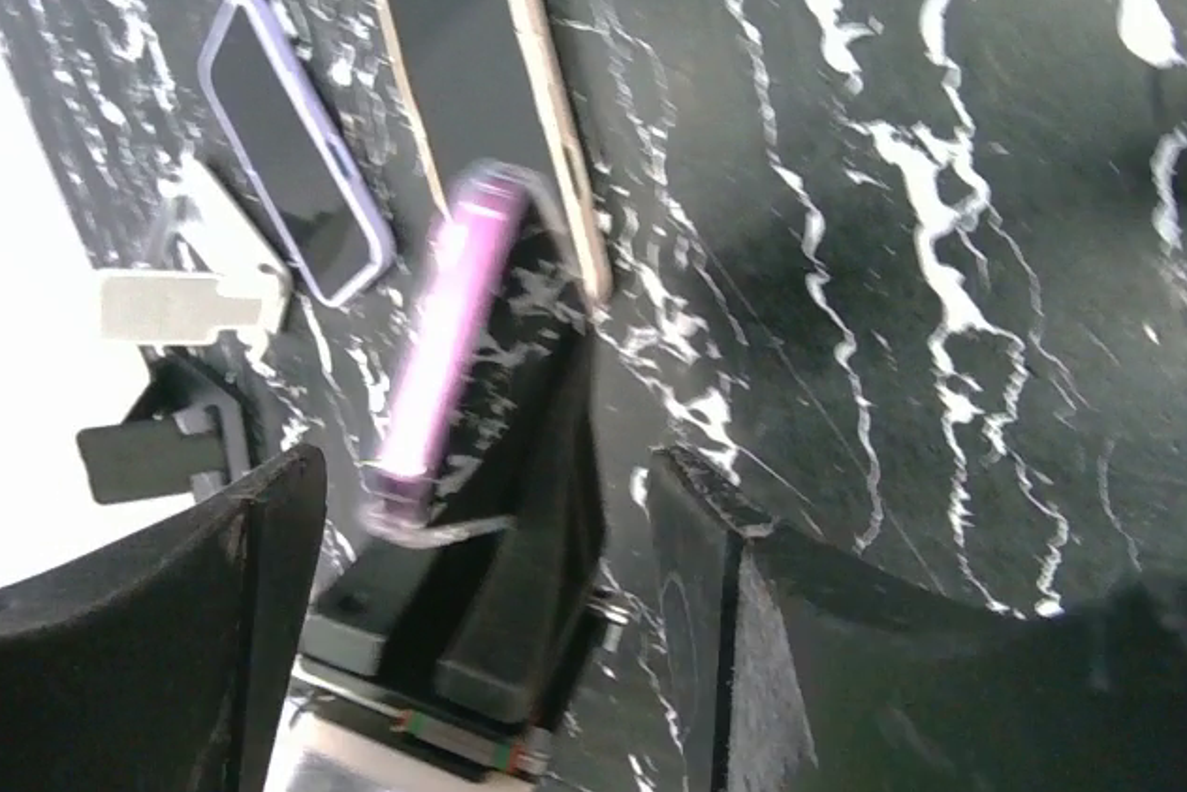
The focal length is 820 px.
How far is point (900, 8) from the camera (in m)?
0.212
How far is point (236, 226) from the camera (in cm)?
48.9
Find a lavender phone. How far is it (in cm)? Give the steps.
Location: (488, 202)
Opposite edges: (381, 532), (500, 164)
Size in pixels = √((500 - 381)² + (532 - 164)²) = 387 px
Actual size ≈ 7.1 cm
Distance from the camera = focal length · actual size / size in pixels = 820 · 7.1 / 387 = 15.0 cm
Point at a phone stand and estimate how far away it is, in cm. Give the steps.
Location: (177, 450)
Opposite edges: (108, 503), (231, 389)
Size in pixels = √((231 - 108)² + (503 - 389)²) = 168 px
Actual size ≈ 11.5 cm
Distance from the camera = focal length · actual size / size in pixels = 820 · 11.5 / 168 = 56.1 cm
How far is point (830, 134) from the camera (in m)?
0.236
